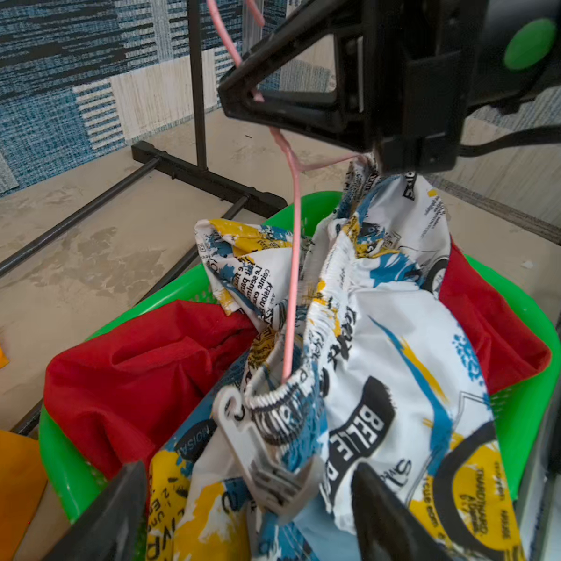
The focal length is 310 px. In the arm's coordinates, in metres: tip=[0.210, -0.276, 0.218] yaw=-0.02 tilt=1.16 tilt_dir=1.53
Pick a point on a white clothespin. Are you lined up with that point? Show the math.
White clothespin: pixel (270, 479)
Going straight down, the gripper lands at: (248, 473)
Error right in the picture ≈ 0.009 m
Error up in the picture ≈ -0.002 m
Picture right, in the arm's axes = (cos(yaw), sin(yaw)) = (cos(-0.02), sin(-0.02)) = (1.000, -0.020)
Picture up, in the arm's axes = (-sin(yaw), cos(yaw)) = (0.020, 1.000)
Move = error right × picture right + error up × picture up = 0.009 × (1.000, -0.020) + (-0.002) × (0.020, 1.000) = (0.009, -0.002) m
Goal = tip + move = (0.210, -0.276) + (0.009, -0.002) = (0.219, -0.278) m
Length of the move = √(0.009² + (-0.002)²) = 0.009 m
Lined up (within 0.02 m)? 0.009 < 0.02, so yes
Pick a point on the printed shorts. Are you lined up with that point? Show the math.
Printed shorts: pixel (374, 339)
Going straight down, the gripper lands at: (248, 473)
Error right in the picture ≈ 0.076 m
Error up in the picture ≈ 0.069 m
Picture right, in the arm's axes = (cos(yaw), sin(yaw)) = (cos(-0.02), sin(-0.02)) = (1.000, -0.020)
Picture up, in the arm's axes = (-sin(yaw), cos(yaw)) = (0.020, 1.000)
Move = error right × picture right + error up × picture up = 0.076 × (1.000, -0.020) + 0.069 × (0.020, 1.000) = (0.077, 0.067) m
Goal = tip + move = (0.210, -0.276) + (0.077, 0.067) = (0.287, -0.209) m
Length of the move = √(0.077² + 0.067²) = 0.102 m
Lined up (within 0.02 m)? 0.102 ≥ 0.02, so no
